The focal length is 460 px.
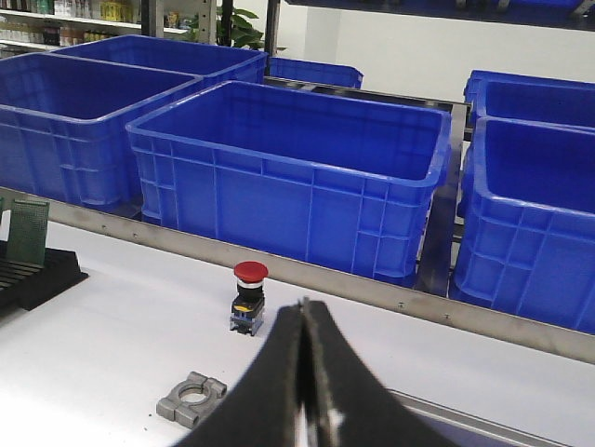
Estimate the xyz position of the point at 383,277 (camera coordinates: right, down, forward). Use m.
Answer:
(0.117, 0.086, 0.605)

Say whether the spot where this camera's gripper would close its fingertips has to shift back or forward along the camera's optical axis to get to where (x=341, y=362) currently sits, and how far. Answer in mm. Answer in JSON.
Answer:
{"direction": "back", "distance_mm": 33}

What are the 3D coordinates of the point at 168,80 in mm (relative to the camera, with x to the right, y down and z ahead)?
(-260, -273, 949)

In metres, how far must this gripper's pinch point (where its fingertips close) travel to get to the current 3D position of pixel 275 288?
0.514

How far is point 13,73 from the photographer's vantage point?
3.189ft

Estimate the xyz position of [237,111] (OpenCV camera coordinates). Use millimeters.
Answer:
(-112, -200, 903)

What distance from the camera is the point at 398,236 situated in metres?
0.567

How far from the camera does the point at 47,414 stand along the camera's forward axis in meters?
0.395

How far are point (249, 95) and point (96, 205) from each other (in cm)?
35.1

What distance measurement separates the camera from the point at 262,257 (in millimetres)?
644

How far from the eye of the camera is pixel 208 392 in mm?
423

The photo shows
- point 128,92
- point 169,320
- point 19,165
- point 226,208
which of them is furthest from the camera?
point 128,92

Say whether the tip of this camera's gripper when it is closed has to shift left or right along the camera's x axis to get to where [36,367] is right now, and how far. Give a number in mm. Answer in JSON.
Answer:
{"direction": "left", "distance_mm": 252}

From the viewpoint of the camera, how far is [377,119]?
82.2 centimetres

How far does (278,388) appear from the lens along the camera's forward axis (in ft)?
0.250

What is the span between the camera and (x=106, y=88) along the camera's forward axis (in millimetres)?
1013

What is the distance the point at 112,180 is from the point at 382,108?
1.539ft

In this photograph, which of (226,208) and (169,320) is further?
(226,208)

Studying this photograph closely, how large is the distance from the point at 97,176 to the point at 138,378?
363 mm

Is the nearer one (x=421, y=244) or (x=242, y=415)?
(x=242, y=415)

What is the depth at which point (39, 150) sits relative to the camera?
2.324 feet

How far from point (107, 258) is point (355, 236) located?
0.354 m

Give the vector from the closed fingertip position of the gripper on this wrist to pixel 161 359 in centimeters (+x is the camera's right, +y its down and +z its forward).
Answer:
(-14.0, 11.8, 35.6)

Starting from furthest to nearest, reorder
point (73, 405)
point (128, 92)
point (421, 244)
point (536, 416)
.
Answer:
point (128, 92) → point (421, 244) → point (536, 416) → point (73, 405)

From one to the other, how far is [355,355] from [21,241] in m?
0.589

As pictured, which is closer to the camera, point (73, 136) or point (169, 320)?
point (169, 320)

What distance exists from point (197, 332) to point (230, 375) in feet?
0.258
